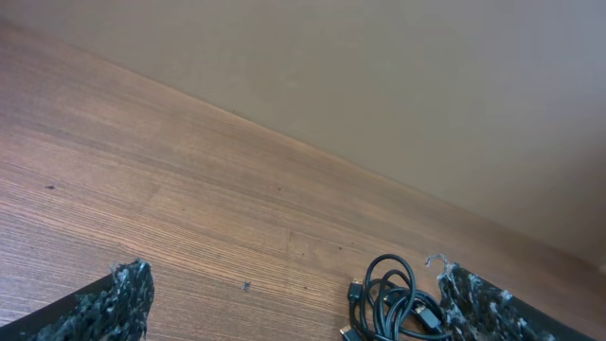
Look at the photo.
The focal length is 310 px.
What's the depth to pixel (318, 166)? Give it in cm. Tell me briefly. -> 58.2 cm, roughly.
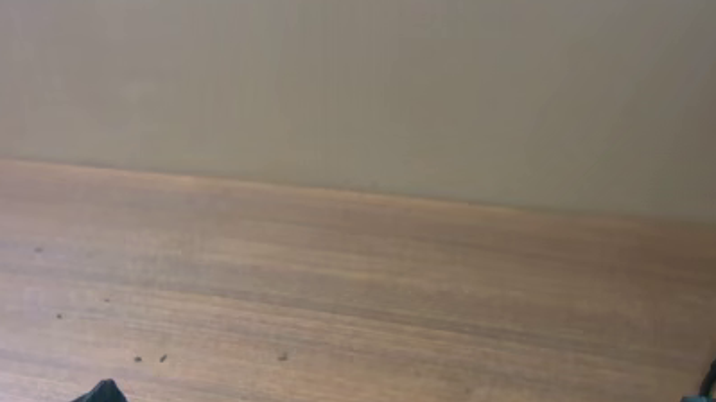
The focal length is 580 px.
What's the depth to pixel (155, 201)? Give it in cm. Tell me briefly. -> 64.9 cm, roughly.
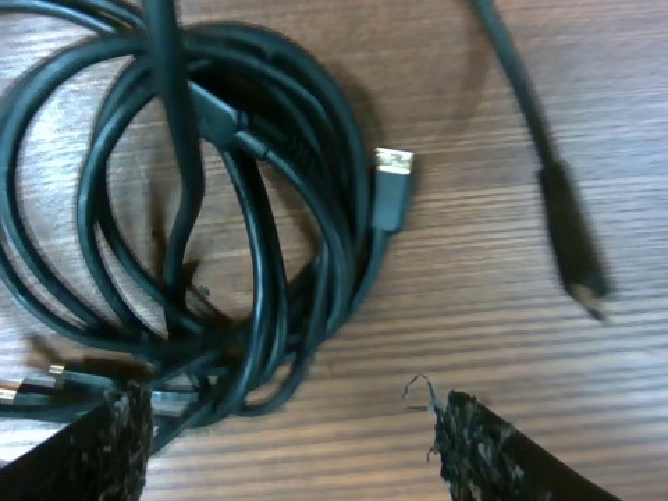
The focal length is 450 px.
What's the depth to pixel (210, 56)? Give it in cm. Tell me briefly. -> 12.8 cm, roughly.
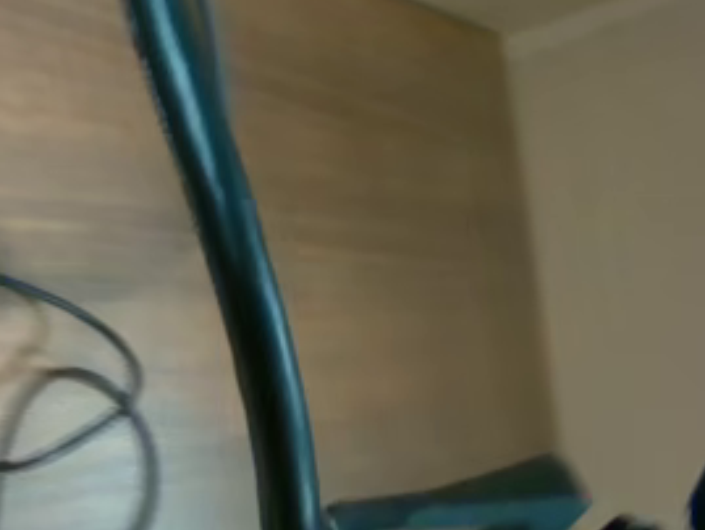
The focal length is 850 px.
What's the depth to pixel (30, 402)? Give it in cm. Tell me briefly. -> 48.8 cm, roughly.
